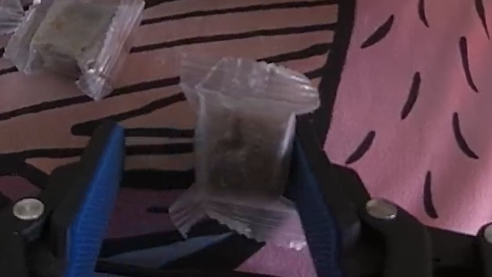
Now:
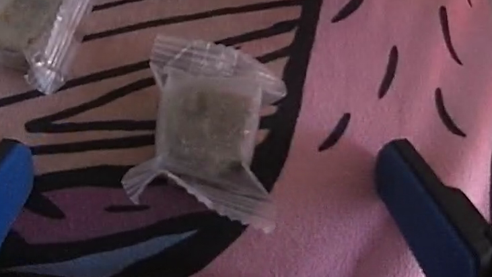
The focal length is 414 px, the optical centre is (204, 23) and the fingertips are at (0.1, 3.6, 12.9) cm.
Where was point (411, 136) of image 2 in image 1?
[429, 155]
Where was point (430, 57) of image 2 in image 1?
[449, 84]
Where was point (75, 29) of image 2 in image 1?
[124, 41]
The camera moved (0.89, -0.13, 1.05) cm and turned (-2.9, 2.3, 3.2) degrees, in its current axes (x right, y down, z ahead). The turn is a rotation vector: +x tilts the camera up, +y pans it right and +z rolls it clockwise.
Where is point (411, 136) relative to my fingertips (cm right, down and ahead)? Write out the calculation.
Match in image 1: (429, 155)
Lens distortion: too large to triangulate
Estimated depth ~ 11.5 cm
Right of the camera ~ 6.5 cm
Down from the camera ~ 3.5 cm
Offset = (right, down, depth) - fingertips = (6.5, 3.5, 11.5) - (0.1, 3.6, 12.9) = (6.4, -0.1, -1.4) cm
Between the fingers? no
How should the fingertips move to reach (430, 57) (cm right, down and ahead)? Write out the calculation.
Match in image 1: (449, 84)
Lens distortion: too large to triangulate
Estimated depth ~ 13.3 cm
Right of the camera ~ 8.1 cm
Down from the camera ~ 1.2 cm
Offset = (right, down, depth) - fingertips = (8.1, 1.2, 13.3) - (0.1, 3.6, 12.9) = (8.0, -2.4, 0.4) cm
Between the fingers? no
